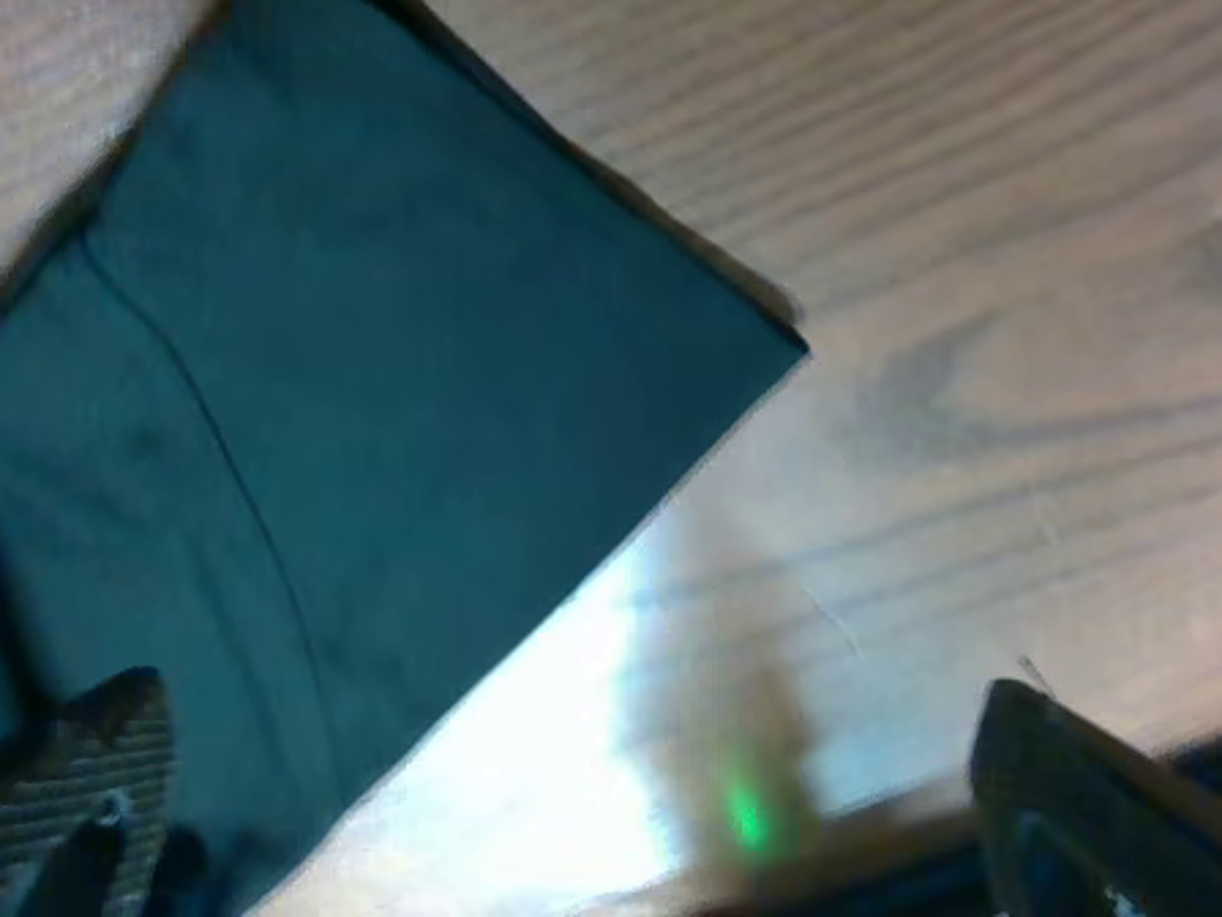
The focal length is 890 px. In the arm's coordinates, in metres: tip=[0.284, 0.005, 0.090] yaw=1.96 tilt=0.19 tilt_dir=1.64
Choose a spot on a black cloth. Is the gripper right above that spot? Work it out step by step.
Black cloth: at (353, 375)
Spot straight below the gripper: (486, 360)
Error right in the image: about -0.028 m
Error up in the image: about -0.002 m
Image right, in the arm's axes = (cos(yaw), sin(yaw)) = (cos(1.96), sin(1.96)) = (-0.379, 0.925)
Image up, in the arm's axes = (-sin(yaw), cos(yaw)) = (-0.925, -0.379)
Move = error right * image right + error up * image up = -0.028 * (-0.379, 0.925) + (-0.002) * (-0.925, -0.379) = (0.012, -0.025) m
Goal = tip + move = (0.284, 0.005) + (0.012, -0.025) = (0.296, -0.020) m
Length of the move = sqrt(0.012^2 + (-0.025)^2) = 0.028 m
Lined up (within 0.02 m)? 0.028 >= 0.02, so no
